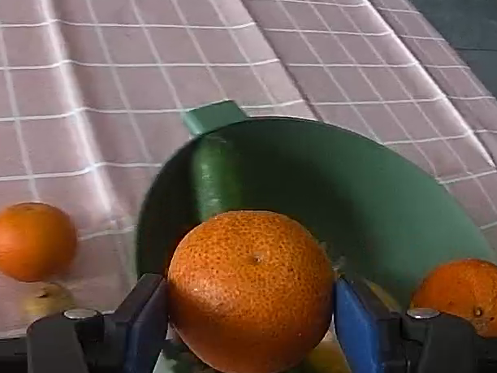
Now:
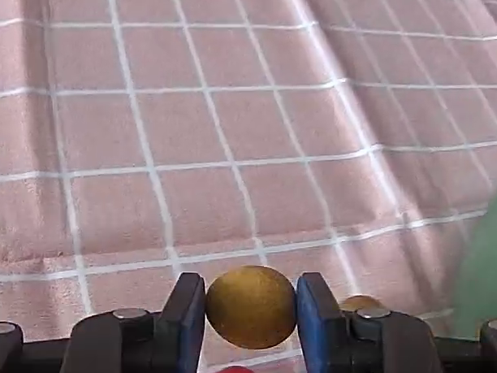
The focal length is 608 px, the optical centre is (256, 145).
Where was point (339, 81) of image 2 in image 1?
[79, 110]
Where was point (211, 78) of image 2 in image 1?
out of view
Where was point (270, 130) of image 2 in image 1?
[5, 153]
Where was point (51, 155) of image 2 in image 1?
out of view
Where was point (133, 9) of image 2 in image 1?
out of view
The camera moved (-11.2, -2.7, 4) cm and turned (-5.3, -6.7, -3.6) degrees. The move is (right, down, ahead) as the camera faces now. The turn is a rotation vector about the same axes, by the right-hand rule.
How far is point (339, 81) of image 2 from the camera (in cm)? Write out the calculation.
Match in image 1: (79, 110)
Lens distortion: too large to triangulate
Depth by eye ≈ 33.6 cm
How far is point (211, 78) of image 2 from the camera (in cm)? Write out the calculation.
Match in image 1: out of view, so can't triangulate
Depth by eye ≈ 31.1 cm
